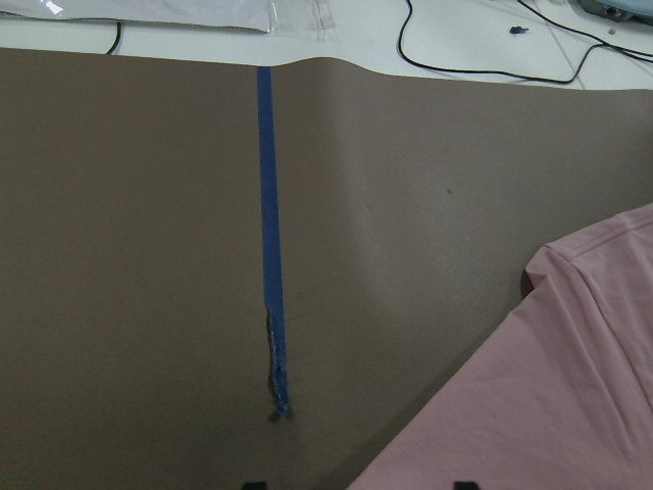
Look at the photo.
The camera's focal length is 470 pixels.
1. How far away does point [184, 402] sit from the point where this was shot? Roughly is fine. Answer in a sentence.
That's 0.22 meters.
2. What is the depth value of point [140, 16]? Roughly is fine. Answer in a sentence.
Its depth is about 0.52 meters.
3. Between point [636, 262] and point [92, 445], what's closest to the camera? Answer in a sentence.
That would be point [92, 445].
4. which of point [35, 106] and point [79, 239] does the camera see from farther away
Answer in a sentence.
That's point [35, 106].
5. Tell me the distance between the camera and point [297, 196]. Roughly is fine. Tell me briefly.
0.29 meters, roughly.
